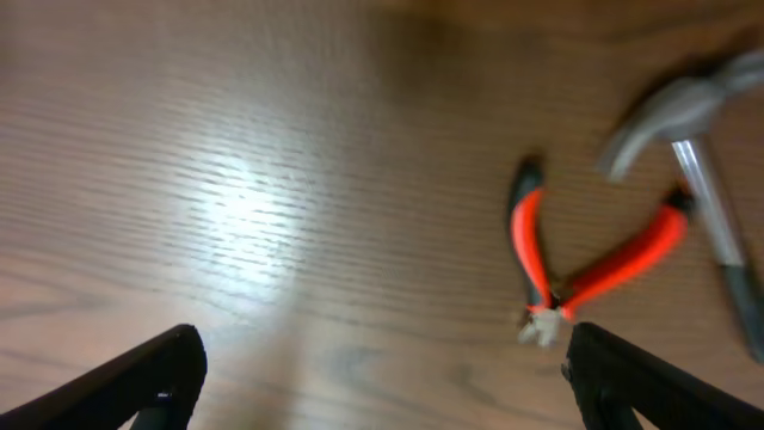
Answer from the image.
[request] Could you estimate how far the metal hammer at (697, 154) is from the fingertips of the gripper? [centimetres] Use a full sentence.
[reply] Measured at the fingertips, my distance to the metal hammer at (697, 154) is 17.4 centimetres.
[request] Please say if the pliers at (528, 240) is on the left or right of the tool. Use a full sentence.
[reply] The lateral correction needed for the pliers at (528, 240) is to the right.
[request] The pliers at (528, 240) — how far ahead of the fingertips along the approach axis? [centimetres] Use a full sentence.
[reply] Looking down the gripper's axis, the fingertips are behind the pliers at (528, 240) by 9.2 centimetres.
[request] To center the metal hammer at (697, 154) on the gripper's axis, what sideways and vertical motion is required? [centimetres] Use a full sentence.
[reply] Aligning the claw with the metal hammer at (697, 154) in gripper coordinates takes 14.3 centimetres to the right and 2.4 centimetres up.
